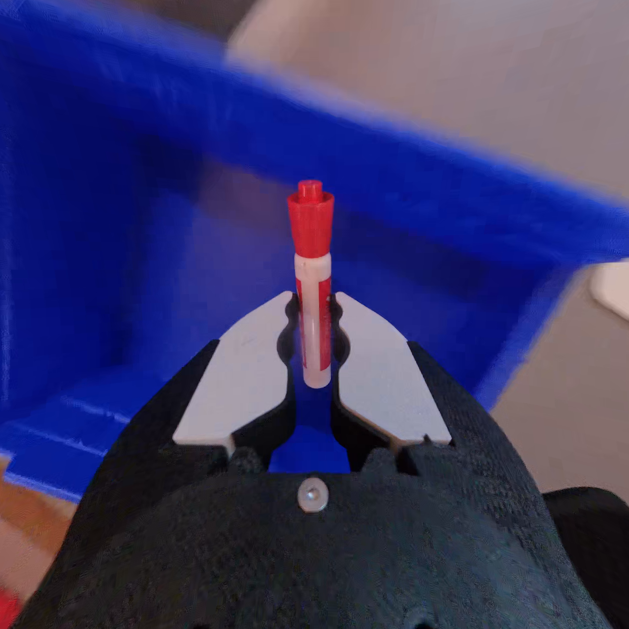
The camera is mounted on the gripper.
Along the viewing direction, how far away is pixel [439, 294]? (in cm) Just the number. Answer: 20.0
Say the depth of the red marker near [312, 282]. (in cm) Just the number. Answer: 12.2
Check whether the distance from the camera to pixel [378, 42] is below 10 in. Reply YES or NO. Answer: YES
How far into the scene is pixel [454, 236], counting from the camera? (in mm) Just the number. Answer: 165
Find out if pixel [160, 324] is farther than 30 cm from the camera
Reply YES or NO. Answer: NO
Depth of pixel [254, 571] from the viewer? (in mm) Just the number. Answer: 41
